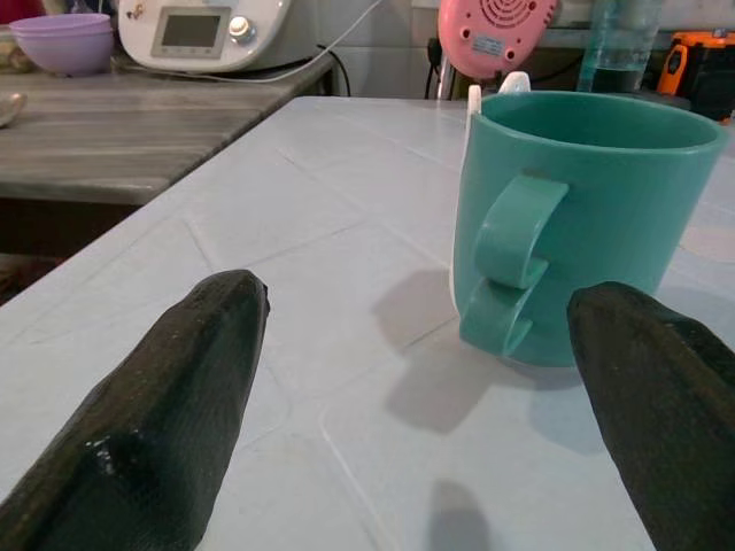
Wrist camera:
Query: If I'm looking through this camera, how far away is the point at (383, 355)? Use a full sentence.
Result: The distance between the lens and the point at (383, 355) is 7.7 in.
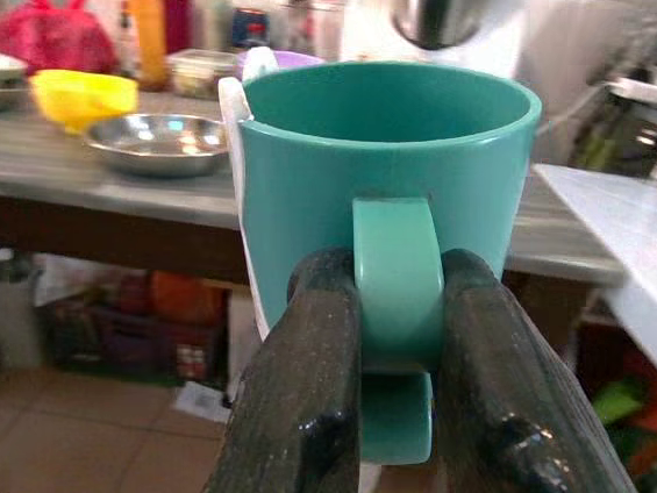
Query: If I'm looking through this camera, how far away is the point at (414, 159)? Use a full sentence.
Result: The distance between the lens and the point at (414, 159) is 3.4 in.
